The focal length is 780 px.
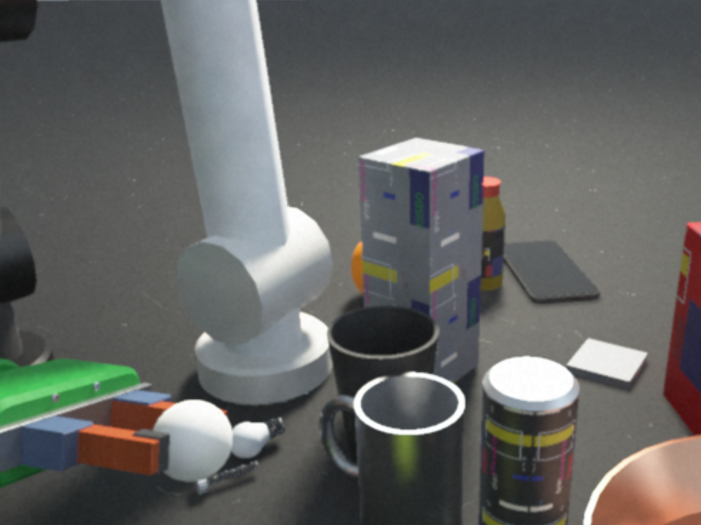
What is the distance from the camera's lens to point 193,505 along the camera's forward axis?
543mm

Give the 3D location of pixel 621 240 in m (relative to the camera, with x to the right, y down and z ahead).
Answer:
(0.343, -0.028, 0.963)

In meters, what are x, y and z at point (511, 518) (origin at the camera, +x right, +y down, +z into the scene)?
(0.091, 0.145, 0.431)

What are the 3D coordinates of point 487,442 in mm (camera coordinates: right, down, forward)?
(77, 101, 428)

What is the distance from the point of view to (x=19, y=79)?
89.14 inches

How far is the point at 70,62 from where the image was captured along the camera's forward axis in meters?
2.552

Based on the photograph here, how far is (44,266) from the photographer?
0.962m

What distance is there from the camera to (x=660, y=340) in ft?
2.374

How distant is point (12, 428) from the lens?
0.402 metres

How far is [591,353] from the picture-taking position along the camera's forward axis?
2.270ft

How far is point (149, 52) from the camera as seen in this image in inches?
107.42

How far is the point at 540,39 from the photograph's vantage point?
2797 mm
